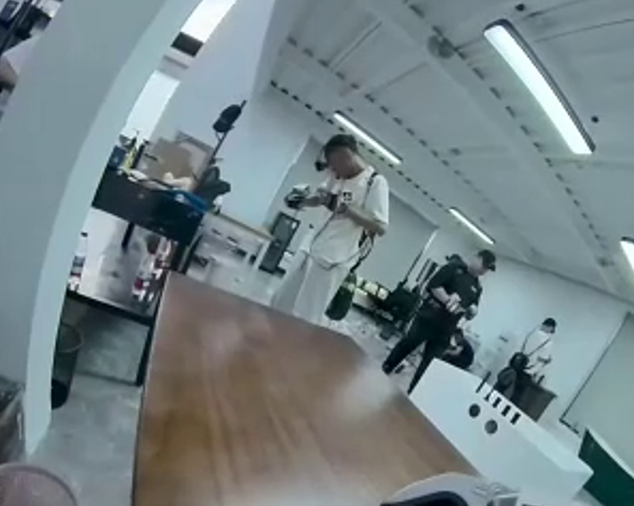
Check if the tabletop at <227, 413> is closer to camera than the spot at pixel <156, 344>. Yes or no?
yes
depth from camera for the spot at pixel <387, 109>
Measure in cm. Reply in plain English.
That's 428.1 cm.
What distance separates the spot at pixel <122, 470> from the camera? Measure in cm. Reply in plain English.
Roughly 93.4 cm from the viewpoint.
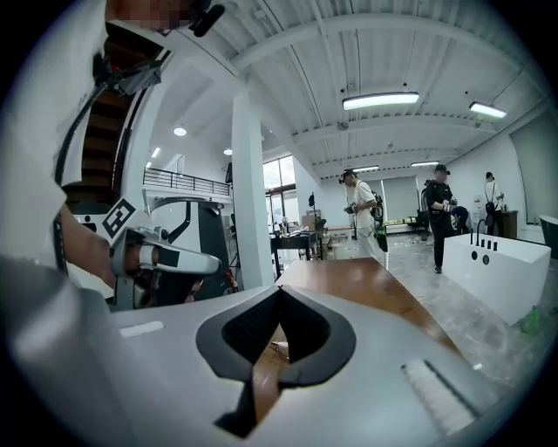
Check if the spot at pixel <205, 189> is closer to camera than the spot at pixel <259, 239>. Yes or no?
no
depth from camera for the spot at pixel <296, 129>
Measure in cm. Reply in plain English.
That's 240.5 cm.
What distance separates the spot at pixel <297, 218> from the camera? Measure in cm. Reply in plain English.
Roughly 634.9 cm from the viewpoint.
